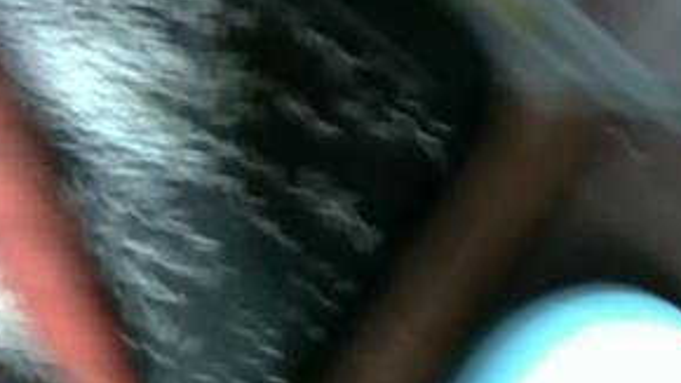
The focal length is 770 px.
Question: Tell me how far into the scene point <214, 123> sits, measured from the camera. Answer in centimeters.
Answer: 26.8 centimeters.

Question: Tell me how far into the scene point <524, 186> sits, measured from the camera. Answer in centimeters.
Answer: 29.3 centimeters.

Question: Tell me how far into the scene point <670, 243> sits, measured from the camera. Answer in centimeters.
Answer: 30.8 centimeters.

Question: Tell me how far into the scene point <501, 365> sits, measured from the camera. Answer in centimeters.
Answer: 28.4 centimeters.

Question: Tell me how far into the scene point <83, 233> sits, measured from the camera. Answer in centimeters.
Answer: 26.0 centimeters.

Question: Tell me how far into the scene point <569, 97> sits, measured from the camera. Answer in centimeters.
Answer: 29.6 centimeters.

